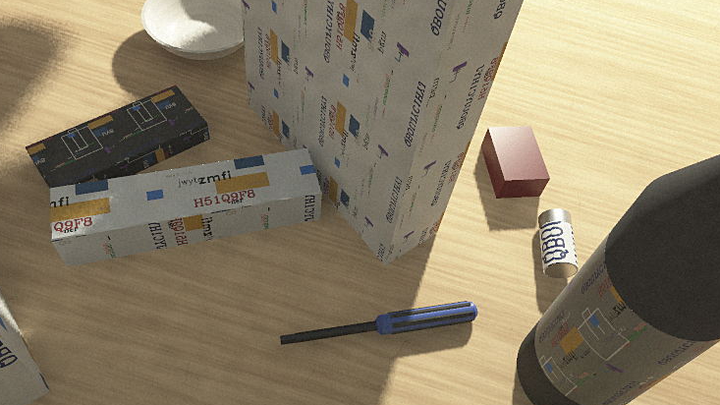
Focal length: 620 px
Input: the spot at <517, 182> vs the bowl located at <195, 18>, which is further away
Answer in a sentence.
Output: The bowl located at <195, 18> is further.
Input: the spot at <446, 90> vs the box located at <121, 141>, which is further away
Answer in a sentence.
Output: The box located at <121, 141> is further.
Input: the spot at <198, 60> vs the battery located at <557, 244>, which is further away
Answer in a sentence.
Output: The spot at <198, 60> is further.
Input: the spot at <386, 114> vs the block located at <514, 162>, which is further away
Answer in a sentence.
Output: The block located at <514, 162> is further.
Input: the spot at <453, 336> vs the spot at <248, 70>, which is further away
Answer in a sentence.
Output: The spot at <248, 70> is further.
Input: How far from the camera would you say the spot at <594, 227> is in inches? Answer in a sentence.
Output: It's about 20.1 inches away.
